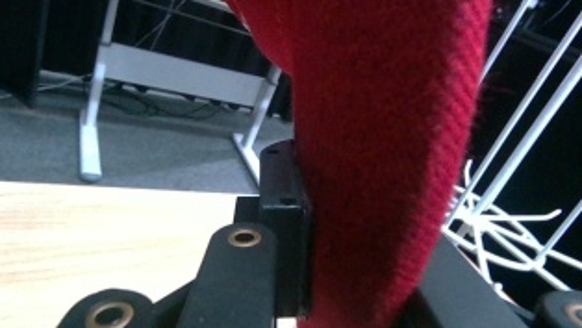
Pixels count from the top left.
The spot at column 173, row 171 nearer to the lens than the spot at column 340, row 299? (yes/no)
no
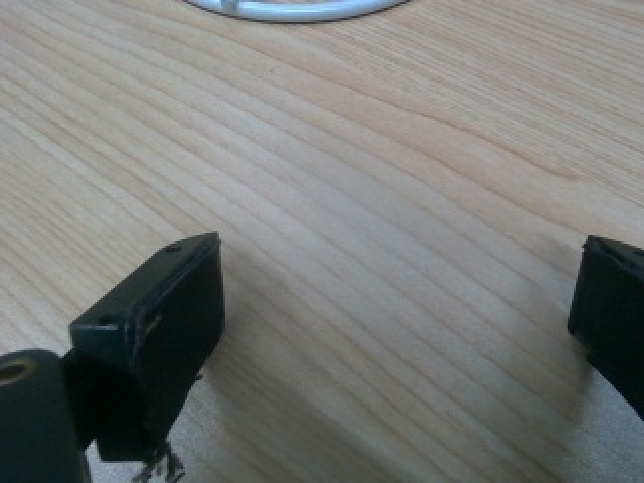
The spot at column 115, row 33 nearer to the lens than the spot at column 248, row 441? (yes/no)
no
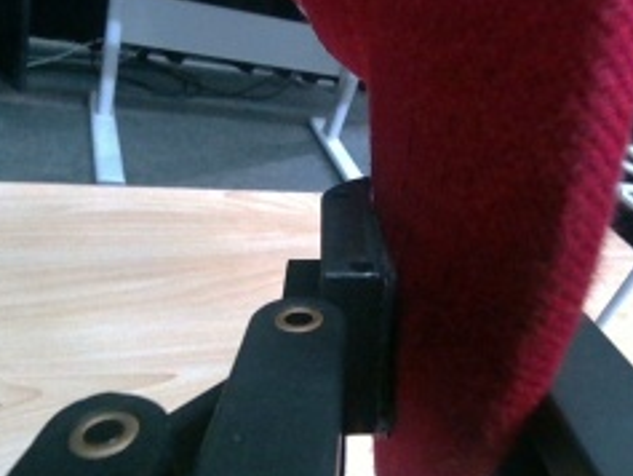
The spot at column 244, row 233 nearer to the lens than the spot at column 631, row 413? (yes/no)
no
